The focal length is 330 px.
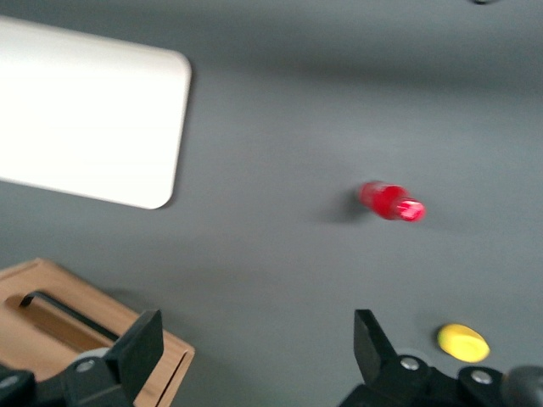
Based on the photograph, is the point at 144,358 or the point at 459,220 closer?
the point at 144,358

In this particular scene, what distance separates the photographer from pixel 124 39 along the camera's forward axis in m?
0.561

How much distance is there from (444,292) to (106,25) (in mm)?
769

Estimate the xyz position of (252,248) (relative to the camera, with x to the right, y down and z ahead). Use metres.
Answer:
(-0.042, 0.081, 0.599)

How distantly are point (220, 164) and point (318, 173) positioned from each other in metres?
0.176

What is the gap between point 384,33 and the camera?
554 millimetres

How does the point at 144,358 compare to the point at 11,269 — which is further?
the point at 11,269

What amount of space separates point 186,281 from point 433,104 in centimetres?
54.5

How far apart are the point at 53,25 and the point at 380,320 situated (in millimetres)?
787

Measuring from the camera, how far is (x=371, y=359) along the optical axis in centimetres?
11.0

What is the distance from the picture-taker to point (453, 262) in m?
0.596

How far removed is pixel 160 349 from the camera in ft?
0.454

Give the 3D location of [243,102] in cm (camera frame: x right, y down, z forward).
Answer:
(-5.6, -17.8, 57.0)

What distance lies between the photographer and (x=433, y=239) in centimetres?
59.2

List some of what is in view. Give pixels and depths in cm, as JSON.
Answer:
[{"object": "tray", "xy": [84, 119], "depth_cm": 57.4}, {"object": "top drawer", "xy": [63, 326], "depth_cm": 49.1}, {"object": "bottle", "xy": [390, 202], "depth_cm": 42.6}]

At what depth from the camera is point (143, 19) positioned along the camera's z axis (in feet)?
1.826

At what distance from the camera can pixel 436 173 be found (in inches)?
22.78

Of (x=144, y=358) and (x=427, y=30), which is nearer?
(x=144, y=358)
